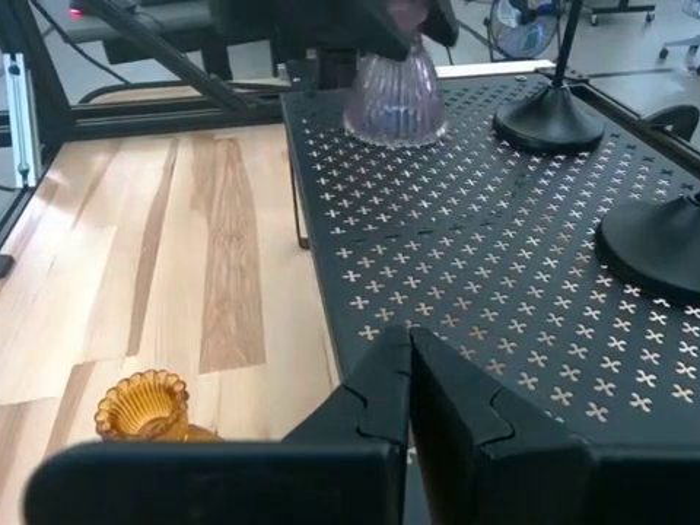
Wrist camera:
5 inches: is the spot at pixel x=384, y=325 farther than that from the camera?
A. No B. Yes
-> B
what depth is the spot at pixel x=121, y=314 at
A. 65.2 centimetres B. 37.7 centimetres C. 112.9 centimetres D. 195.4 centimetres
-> B
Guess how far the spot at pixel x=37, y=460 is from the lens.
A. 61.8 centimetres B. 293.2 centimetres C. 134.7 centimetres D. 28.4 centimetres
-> D
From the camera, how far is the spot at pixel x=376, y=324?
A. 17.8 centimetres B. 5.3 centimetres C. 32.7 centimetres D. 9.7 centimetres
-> A
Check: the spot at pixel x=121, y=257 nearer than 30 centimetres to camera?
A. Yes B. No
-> B
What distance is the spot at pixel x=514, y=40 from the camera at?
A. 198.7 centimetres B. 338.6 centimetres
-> B
